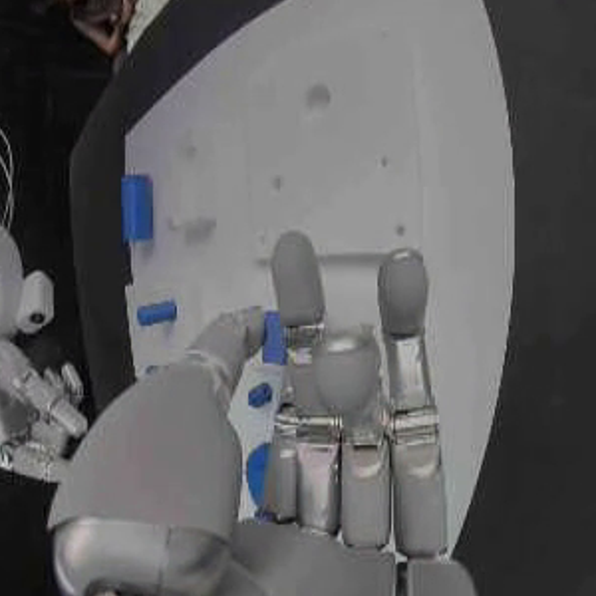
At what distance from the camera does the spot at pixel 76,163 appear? 44.9 cm
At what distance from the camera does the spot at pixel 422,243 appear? 14.2 cm
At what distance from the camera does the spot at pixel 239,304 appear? 21.0 cm
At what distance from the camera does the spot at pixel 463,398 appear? 13.4 cm
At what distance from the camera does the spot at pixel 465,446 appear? 13.3 cm
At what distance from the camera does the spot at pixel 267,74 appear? 17.6 cm
